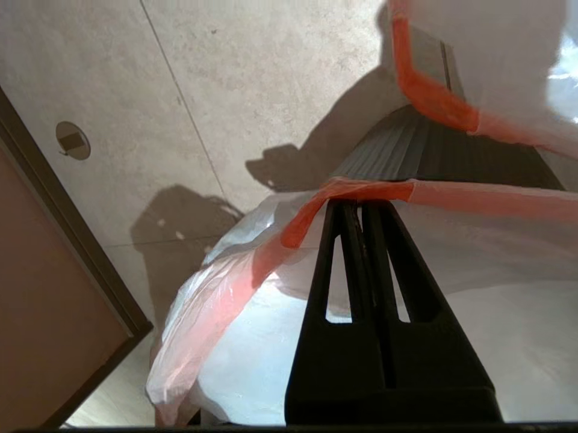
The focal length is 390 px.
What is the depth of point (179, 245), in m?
0.61
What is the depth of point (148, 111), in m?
0.50
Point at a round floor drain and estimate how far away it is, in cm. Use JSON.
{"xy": [70, 136], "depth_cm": 57.4}
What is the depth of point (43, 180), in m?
0.61
